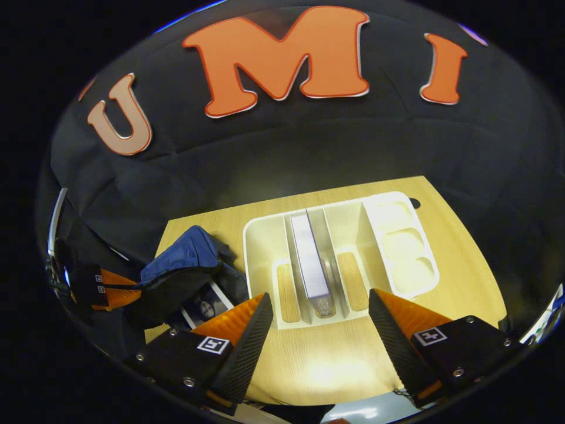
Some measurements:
Assess if the white bookshelf @ (263,235) is at a larger distance from the camera than the spot at (386,169). (yes/no) no
Please report the distance between the lens and the spot at (386,87). Give it in millimeters. approximately 290 mm
From the viewpoint of this shot, is the spot at (300,161) under 310 mm away? (yes/no) no
Relative to the camera, is the spot at (415,101) farther off than the spot at (326,186)? (yes/no) no
